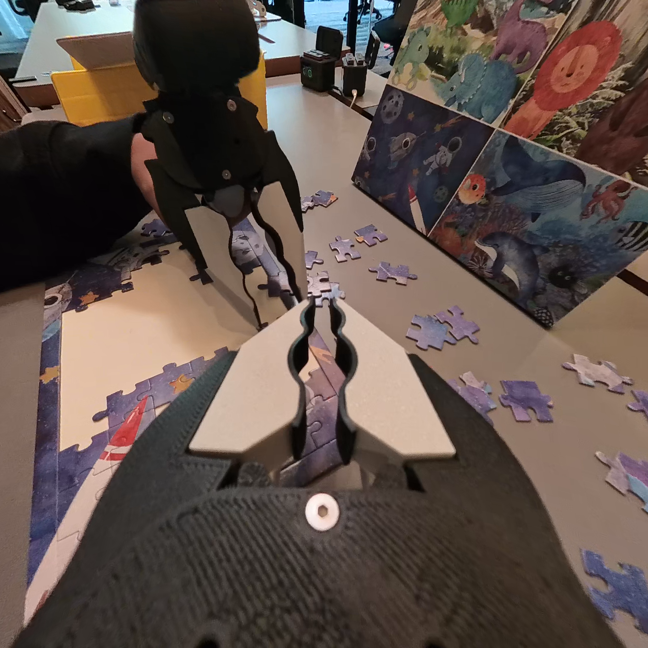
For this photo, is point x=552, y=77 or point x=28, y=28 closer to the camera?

Point x=552, y=77 is closer to the camera.

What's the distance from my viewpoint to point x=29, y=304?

Estimated at 0.259 m.

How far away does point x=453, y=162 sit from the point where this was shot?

I'd estimate 0.279 m.

